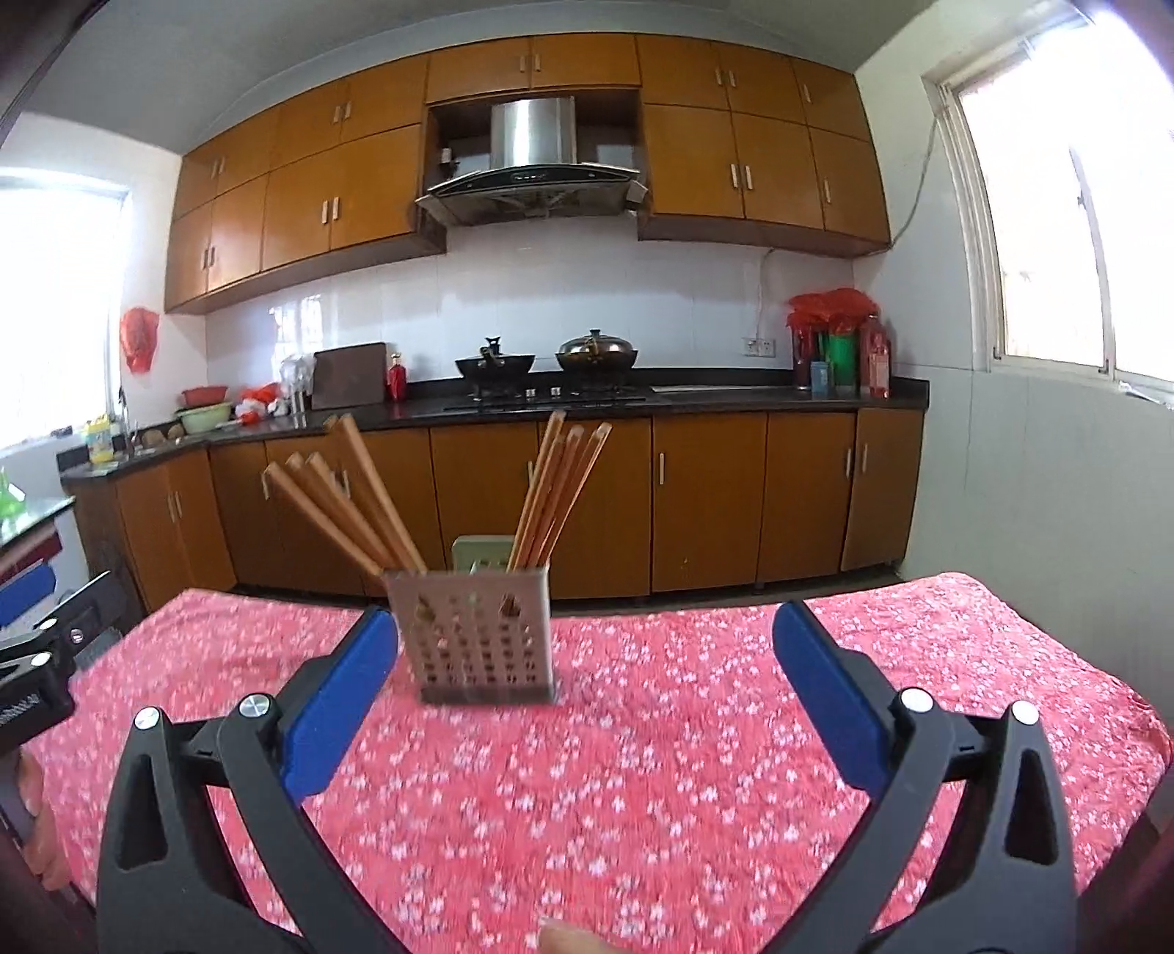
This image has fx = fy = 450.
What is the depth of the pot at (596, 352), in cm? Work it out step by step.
Physical size ≈ 29.7 cm
Edges: (558, 351), (637, 351)
Size in pixels = 637 − 558 = 79 px
Depth = focal length × physical size / size in pixels = 450 × 29.7 / 79 = 169.2 cm
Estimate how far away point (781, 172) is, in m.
1.444
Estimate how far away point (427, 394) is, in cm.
202.7
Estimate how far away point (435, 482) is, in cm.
154.2
